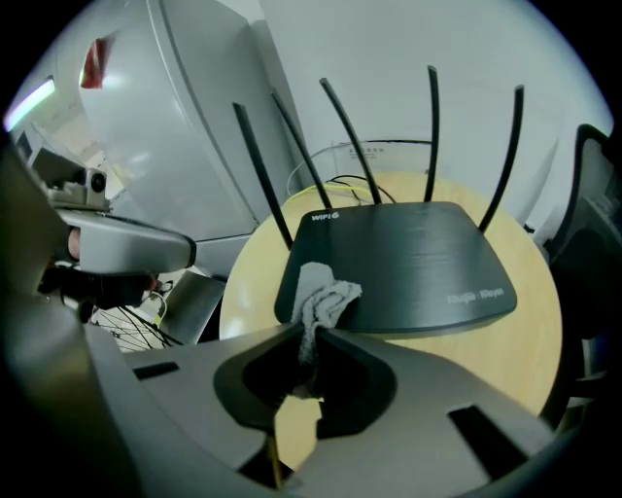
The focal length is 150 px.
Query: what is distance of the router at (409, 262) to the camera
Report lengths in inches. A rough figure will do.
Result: Around 5 in.
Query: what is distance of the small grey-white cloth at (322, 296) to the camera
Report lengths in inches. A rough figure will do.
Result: Around 5 in.
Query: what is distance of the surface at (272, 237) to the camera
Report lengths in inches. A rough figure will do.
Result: Around 11 in.
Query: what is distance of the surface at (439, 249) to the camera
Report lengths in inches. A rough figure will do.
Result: Around 5 in.
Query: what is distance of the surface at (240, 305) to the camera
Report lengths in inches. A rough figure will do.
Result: Around 8 in.
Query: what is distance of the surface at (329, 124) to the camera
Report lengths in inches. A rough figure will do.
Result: Around 15 in.
